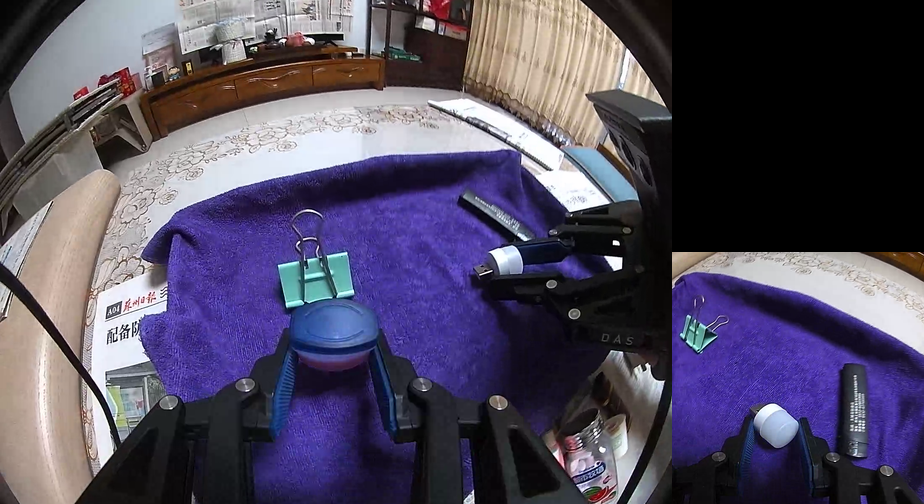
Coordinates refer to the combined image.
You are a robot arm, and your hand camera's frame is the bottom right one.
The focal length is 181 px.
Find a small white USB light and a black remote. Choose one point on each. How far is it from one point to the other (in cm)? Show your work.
Small white USB light: pixel (776, 425), depth ≈ 10.6 cm
Black remote: pixel (855, 409), depth ≈ 12.4 cm
Difference in the image plane ≈ 5.9 cm
Depth difference = 12.4 - 10.6 = 1.8 cm
Total distance = √(difference in the image plane² + depth difference²) = √(5.9² + 1.8²) = 6.2 cm
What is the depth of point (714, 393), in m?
0.147
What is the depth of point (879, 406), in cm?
13.3
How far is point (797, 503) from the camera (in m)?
0.101
